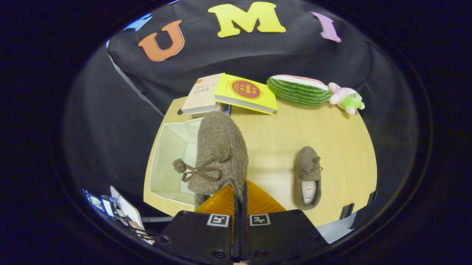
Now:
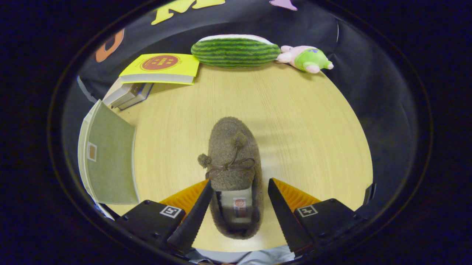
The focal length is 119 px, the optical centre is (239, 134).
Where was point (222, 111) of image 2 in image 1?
[297, 141]
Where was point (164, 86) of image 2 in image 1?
[247, 111]
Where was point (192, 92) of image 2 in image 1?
[274, 122]
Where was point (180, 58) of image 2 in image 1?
[260, 88]
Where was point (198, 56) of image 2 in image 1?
[276, 91]
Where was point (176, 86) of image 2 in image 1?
[258, 113]
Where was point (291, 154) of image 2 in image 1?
[331, 169]
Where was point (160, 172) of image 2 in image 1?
[255, 177]
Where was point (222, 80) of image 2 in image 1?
[294, 115]
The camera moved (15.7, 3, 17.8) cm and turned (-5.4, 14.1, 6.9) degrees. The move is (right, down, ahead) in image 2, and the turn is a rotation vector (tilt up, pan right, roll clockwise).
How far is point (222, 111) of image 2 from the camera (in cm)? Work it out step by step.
Match in image 1: (297, 141)
Lens distortion: too large to triangulate
Depth by eye ~ 27.4 cm
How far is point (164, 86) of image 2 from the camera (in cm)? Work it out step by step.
Match in image 1: (247, 111)
Lens distortion: too large to triangulate
Depth by eye ~ 35.0 cm
